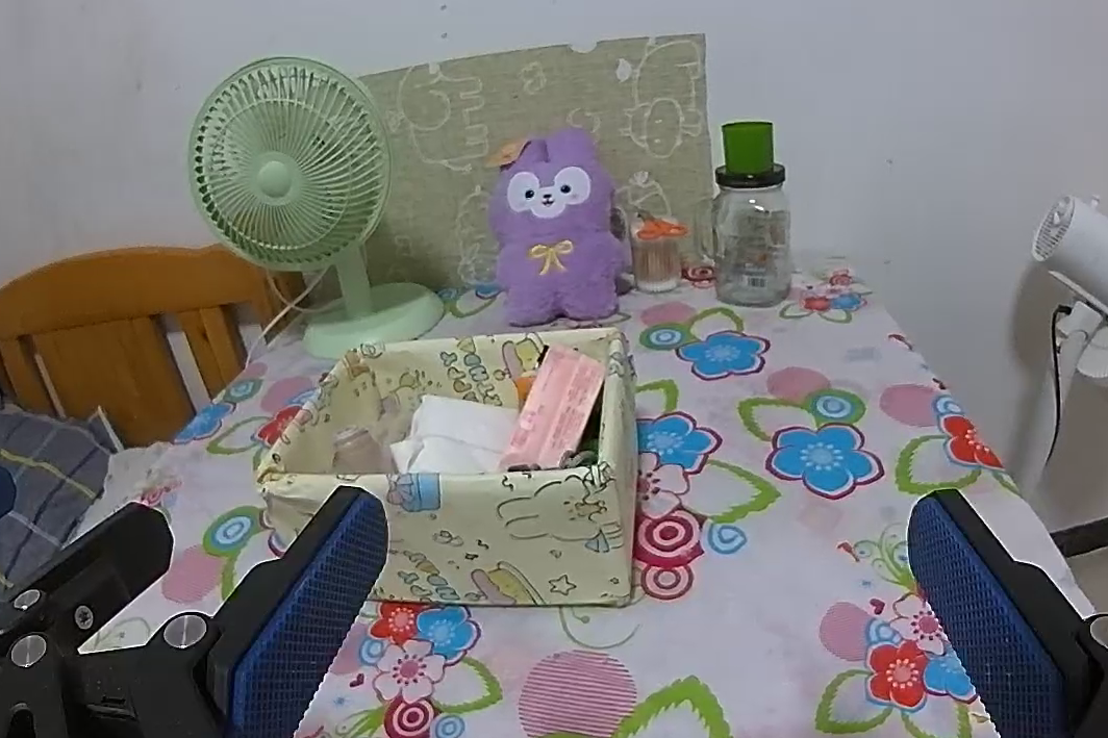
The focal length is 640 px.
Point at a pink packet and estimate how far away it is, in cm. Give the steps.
Location: (567, 386)
Edge pixels: (525, 403), (585, 427)
Size in pixels = √((585 - 525)² + (427 - 403)²) = 65 px
True size ≈ 3.9 cm
Depth = focal length × true size / size in pixels = 640 × 3.9 / 65 = 38.4 cm
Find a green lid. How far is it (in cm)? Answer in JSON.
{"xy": [746, 142], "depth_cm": 61.0}
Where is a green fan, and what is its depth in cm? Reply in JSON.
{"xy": [288, 155], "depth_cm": 51.1}
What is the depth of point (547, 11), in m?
0.68
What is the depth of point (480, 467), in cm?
36.0
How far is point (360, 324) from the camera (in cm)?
66.7
